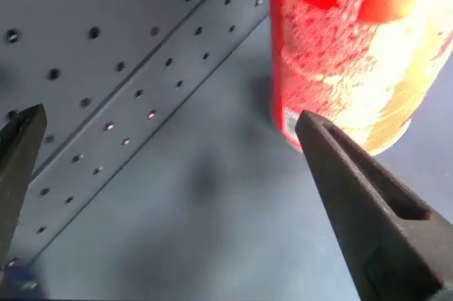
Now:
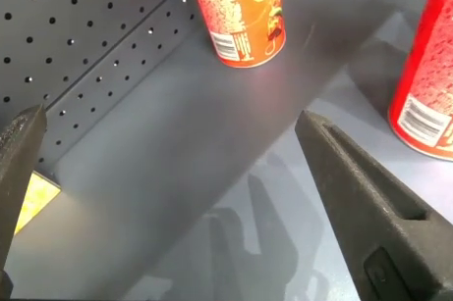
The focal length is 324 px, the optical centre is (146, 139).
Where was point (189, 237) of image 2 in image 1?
out of view
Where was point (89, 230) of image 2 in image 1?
out of view
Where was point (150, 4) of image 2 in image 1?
out of view
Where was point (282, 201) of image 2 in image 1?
out of view
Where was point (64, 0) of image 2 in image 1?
out of view
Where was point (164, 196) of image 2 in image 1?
out of view
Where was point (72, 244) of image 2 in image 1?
out of view
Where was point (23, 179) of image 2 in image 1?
on the gripper
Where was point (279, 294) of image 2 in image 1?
out of view
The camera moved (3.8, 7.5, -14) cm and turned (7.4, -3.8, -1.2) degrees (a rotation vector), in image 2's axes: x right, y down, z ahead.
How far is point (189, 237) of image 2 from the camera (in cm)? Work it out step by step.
In image 1: out of view, so can't triangulate
Depth by eye ≈ 24.1 cm
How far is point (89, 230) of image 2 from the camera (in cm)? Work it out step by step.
In image 1: out of view, so can't triangulate
Depth by eye ≈ 27.8 cm
